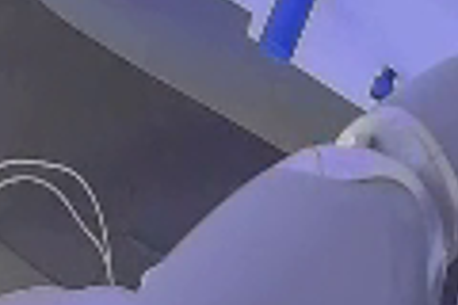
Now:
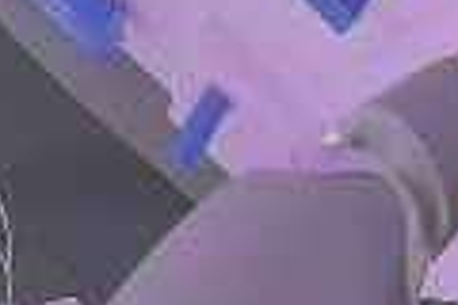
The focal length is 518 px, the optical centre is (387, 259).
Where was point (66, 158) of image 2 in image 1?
[148, 144]
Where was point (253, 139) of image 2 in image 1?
[356, 10]
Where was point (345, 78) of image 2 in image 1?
out of view
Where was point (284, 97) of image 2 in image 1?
out of view
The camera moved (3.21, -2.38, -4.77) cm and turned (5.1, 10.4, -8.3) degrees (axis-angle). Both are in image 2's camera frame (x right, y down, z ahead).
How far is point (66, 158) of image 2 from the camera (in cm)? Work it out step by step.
Same point in image 1: (148, 144)
Lens distortion: too large to triangulate
Depth by eye ~ 110.4 cm
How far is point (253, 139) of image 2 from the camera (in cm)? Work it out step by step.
Same point in image 1: (356, 10)
Lens distortion: too large to triangulate
Depth by eye ~ 29.8 cm
